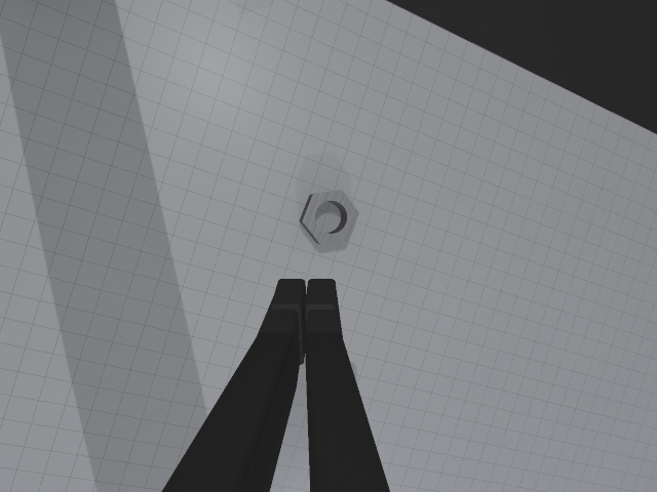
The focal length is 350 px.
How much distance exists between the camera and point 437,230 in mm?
253

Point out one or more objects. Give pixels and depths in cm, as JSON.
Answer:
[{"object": "nut", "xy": [344, 211], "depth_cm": 22.6}]

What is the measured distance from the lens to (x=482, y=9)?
1.005m

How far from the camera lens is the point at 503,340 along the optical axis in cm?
27.2

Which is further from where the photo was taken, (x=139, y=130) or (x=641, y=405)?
(x=641, y=405)

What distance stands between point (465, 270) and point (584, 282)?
108 mm

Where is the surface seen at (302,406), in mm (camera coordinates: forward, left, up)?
(243, 18, -111)

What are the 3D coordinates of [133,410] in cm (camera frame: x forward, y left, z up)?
(22.1, 12.3, -10.4)

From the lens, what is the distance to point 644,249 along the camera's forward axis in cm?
29.2

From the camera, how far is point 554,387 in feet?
0.934

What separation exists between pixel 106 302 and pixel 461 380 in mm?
251

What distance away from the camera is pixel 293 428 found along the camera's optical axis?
0.797 feet

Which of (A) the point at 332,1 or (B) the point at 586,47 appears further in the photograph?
(B) the point at 586,47

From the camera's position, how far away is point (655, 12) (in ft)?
3.685

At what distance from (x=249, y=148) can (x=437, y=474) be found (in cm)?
27.6

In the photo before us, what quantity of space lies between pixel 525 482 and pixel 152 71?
40.5 centimetres

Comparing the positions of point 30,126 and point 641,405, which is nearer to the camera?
point 30,126

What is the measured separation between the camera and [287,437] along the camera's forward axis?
243mm
